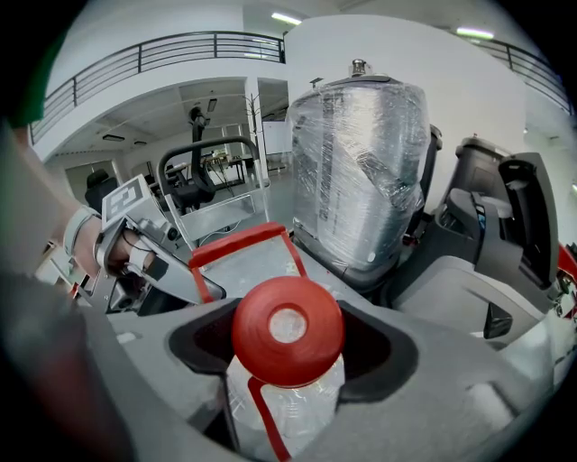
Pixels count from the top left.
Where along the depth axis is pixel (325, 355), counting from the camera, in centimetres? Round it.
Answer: Approx. 7 cm
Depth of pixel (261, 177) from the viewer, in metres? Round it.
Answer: Approx. 0.74 m
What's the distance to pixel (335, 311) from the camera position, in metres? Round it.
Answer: Approx. 0.08 m
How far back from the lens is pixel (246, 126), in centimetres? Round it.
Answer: Approx. 606 cm
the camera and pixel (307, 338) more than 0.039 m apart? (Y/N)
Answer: Y
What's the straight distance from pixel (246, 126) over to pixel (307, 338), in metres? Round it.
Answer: Approx. 8.75 m
